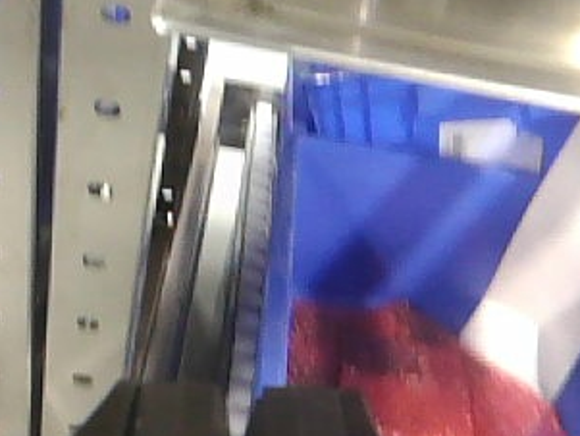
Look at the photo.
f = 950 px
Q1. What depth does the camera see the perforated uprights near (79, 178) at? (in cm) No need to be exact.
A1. 47 centimeters

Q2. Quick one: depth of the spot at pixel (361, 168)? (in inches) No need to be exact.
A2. 35 inches

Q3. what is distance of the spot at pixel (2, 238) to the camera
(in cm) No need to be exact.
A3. 47 centimeters

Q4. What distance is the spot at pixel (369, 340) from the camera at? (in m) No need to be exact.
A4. 0.87 meters

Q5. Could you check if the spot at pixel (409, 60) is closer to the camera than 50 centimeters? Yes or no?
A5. yes

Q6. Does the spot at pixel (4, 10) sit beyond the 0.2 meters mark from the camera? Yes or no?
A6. yes

